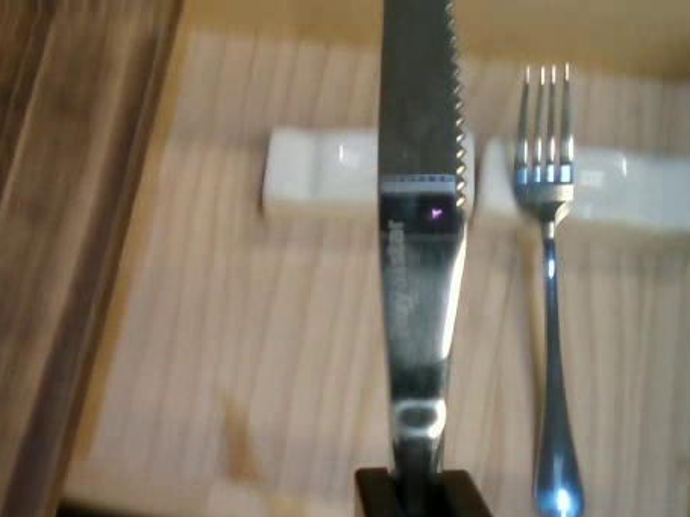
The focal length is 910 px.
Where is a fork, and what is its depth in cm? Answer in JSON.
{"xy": [542, 182], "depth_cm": 43.9}
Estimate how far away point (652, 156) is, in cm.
46.6
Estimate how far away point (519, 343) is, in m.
0.447
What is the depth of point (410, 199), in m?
0.162
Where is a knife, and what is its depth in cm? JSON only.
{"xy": [420, 120], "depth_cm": 16.2}
